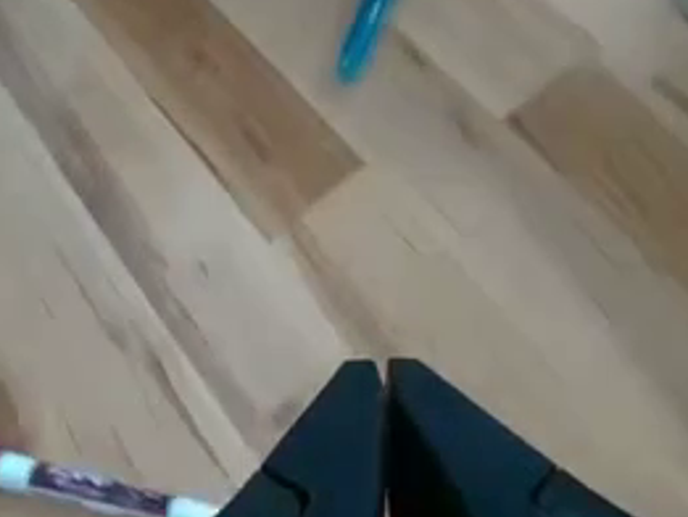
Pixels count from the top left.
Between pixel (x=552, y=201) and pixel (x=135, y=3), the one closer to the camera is pixel (x=552, y=201).
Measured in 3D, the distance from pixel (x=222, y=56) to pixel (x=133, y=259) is 8.7 centimetres.
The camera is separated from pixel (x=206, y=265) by 29.2 centimetres.
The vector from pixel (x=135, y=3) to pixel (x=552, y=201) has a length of 18.9 centimetres.
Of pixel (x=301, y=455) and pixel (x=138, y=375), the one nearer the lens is pixel (x=301, y=455).
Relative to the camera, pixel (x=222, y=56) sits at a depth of 32.7 centimetres.
